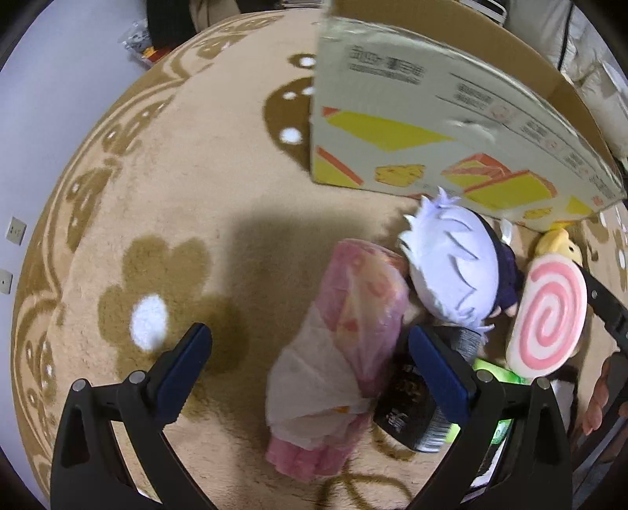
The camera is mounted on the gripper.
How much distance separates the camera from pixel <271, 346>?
127 millimetres
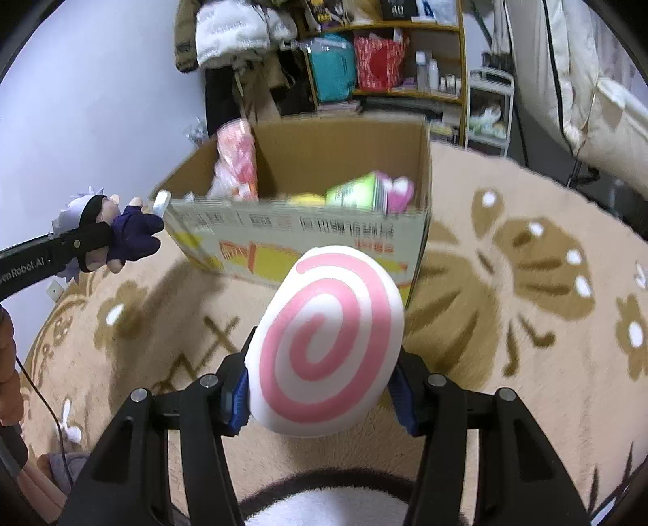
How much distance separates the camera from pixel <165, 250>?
312 millimetres
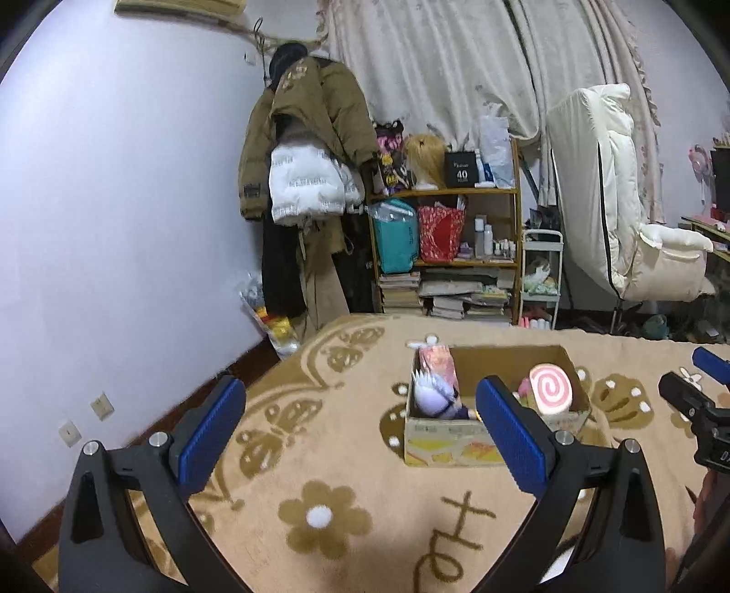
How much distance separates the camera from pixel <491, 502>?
259 millimetres
